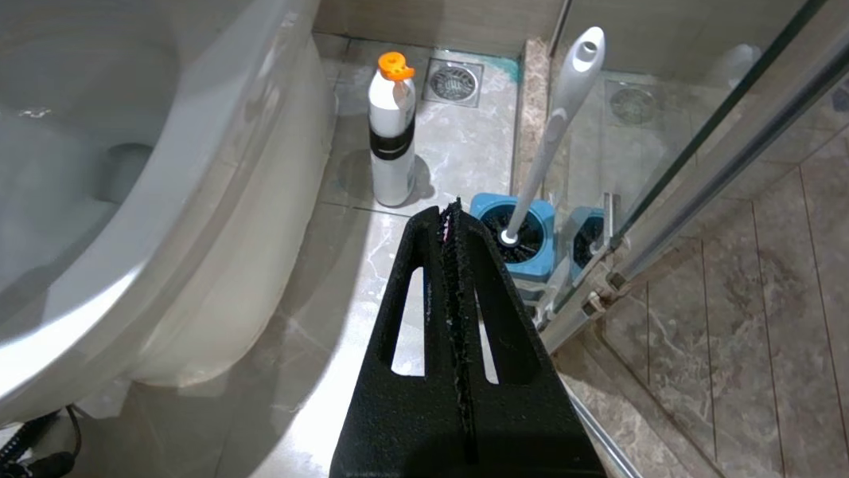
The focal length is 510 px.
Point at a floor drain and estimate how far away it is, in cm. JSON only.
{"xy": [452, 80], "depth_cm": 90.3}
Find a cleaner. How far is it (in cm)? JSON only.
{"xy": [392, 87], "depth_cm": 57.9}
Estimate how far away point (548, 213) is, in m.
0.58
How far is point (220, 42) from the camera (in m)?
0.41
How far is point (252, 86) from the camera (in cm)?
39.4
